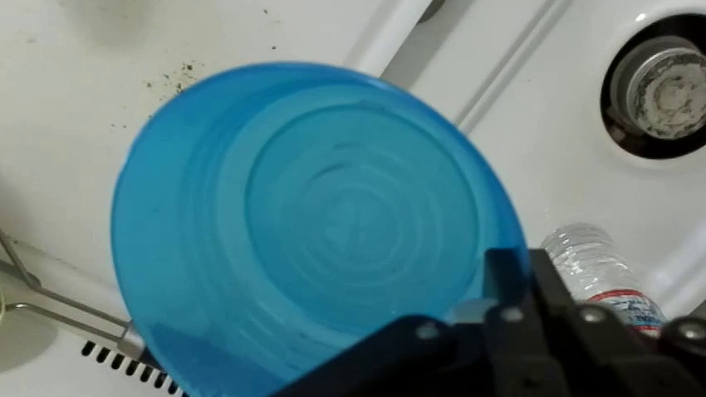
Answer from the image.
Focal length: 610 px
Question: closer one? the bowl near (357, 209) / the point at (625, 337)
Answer in JSON.
Answer: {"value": "point at (625, 337)"}

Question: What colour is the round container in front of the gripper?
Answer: Translucent blue

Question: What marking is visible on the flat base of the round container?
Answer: Concentric rings

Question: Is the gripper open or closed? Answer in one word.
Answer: Closed

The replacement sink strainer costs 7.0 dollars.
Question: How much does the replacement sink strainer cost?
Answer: The replacement sink strainer costs 7.0 dollars.

